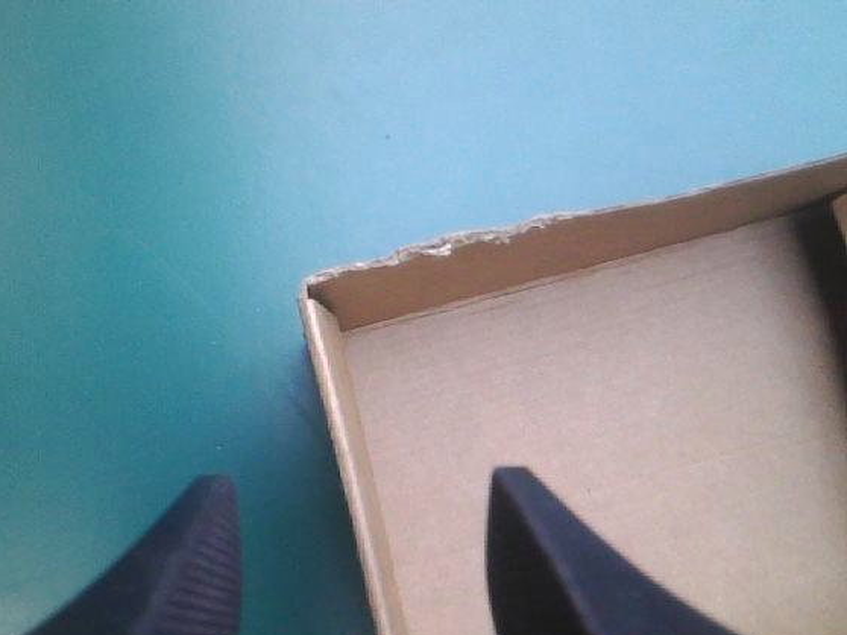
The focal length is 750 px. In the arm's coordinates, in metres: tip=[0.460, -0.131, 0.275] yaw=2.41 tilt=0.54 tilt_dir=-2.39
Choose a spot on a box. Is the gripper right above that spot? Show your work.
Box: pixel (604, 395)
Spot straight below the gripper: (337, 483)
Error right in the image ≈ 0.113 m
Error up in the image ≈ 0.033 m
Image right, in the arm's axes = (cos(yaw), sin(yaw)) = (cos(2.41), sin(2.41)) = (-0.744, 0.668)
Image up, in the arm's axes = (-sin(yaw), cos(yaw)) = (-0.668, -0.744)
Move = error right × image right + error up × image up = 0.113 × (-0.744, 0.668) + 0.033 × (-0.668, -0.744) = (-0.106, 0.051) m
New position = tip + move = (0.460, -0.131) + (-0.106, 0.051) = (0.354, -0.080) m
Distance to move = √((-0.106)² + 0.051²) = 0.118 m
Lined up (within 0.02 m)? 0.118 ≥ 0.02, so no
